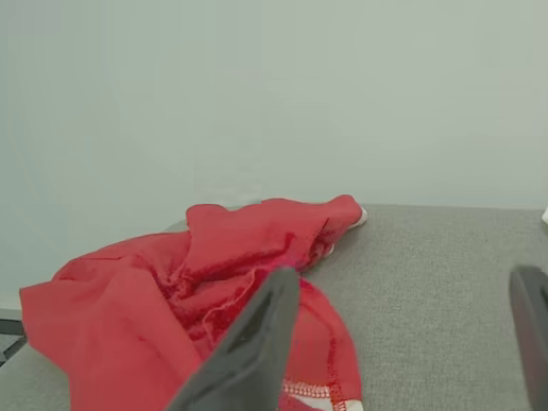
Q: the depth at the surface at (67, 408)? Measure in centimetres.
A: The surface at (67, 408) sits about 31.2 cm away.
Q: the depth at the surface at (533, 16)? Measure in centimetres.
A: The surface at (533, 16) sits about 54.2 cm away.
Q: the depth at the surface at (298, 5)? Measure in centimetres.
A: The surface at (298, 5) sits about 63.0 cm away.
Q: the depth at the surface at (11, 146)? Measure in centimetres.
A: The surface at (11, 146) sits about 83.8 cm away.
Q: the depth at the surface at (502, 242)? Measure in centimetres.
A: The surface at (502, 242) sits about 38.5 cm away.
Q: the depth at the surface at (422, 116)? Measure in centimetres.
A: The surface at (422, 116) sits about 62.0 cm away.
